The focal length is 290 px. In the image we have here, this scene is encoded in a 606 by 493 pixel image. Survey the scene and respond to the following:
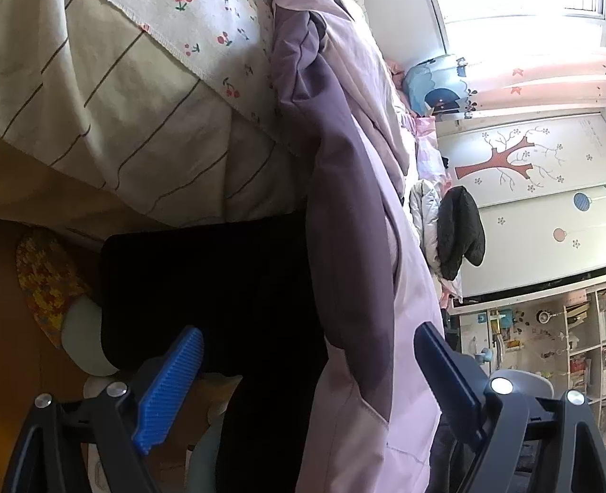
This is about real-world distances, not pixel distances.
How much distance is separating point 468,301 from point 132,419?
186.7 centimetres

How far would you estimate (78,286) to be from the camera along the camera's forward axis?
345 mm

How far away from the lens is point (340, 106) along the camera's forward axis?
15.2 centimetres

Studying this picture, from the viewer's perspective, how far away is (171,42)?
0.137 meters

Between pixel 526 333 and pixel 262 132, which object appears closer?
pixel 262 132

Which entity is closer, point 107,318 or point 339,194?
point 339,194

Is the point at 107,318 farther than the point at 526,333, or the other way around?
the point at 526,333

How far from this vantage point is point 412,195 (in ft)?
3.322

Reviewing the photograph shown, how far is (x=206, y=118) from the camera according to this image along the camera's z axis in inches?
7.28

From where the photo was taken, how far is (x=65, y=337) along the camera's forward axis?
315mm

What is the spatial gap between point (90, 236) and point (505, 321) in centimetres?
216.0

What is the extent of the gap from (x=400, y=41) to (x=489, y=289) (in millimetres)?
1520

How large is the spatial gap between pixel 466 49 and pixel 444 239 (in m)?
1.200

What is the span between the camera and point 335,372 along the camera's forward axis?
128mm

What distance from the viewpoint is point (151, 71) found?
14.0 cm

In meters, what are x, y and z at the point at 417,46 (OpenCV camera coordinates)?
(0.628, -1.108, 1.255)

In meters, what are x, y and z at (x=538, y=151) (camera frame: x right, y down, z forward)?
(1.661, -0.682, 1.495)

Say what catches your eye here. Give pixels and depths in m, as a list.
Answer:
- bed [127,90]: 0.138 m
